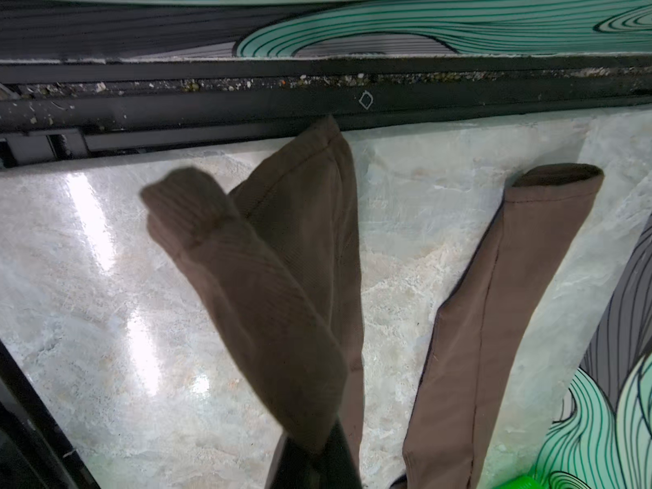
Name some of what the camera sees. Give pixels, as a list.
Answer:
- cuff (188, 208)

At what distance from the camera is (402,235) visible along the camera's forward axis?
263mm

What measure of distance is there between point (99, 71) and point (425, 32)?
223 mm

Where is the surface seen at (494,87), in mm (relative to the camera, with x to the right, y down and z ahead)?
(173, -152, 299)

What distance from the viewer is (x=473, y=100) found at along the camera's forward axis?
292 mm

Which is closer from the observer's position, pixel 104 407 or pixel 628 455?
pixel 104 407

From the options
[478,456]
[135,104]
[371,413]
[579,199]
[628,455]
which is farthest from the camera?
[628,455]

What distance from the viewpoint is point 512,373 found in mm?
436

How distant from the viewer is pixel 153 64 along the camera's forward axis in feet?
0.63

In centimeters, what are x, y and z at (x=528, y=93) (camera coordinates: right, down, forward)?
(21.7, -15.2, 31.5)

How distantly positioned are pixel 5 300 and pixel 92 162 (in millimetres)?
104

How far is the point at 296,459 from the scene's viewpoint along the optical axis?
0.06 m

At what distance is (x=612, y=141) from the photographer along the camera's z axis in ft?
1.04

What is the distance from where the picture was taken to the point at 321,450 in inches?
2.65

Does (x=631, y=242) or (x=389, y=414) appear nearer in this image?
(x=389, y=414)

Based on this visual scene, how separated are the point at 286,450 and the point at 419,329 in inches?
11.13

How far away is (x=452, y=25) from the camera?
179 millimetres

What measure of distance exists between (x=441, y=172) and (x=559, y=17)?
109mm
